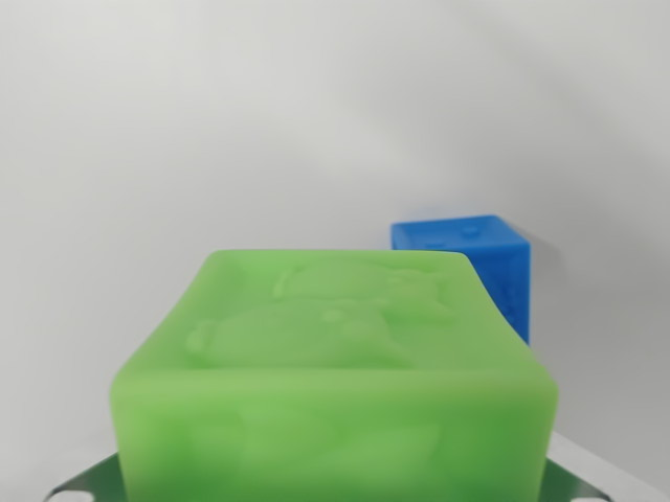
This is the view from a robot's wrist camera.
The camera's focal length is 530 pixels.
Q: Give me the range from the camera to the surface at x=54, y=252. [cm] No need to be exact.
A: roughly 27 cm
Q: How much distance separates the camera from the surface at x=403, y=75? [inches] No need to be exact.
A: roughly 10 in
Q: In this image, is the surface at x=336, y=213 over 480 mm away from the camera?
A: no
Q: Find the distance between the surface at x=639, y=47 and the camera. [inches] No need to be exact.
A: roughly 10 in
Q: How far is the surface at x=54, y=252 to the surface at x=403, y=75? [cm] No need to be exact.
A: roughly 19 cm
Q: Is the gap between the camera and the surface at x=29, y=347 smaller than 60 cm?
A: yes
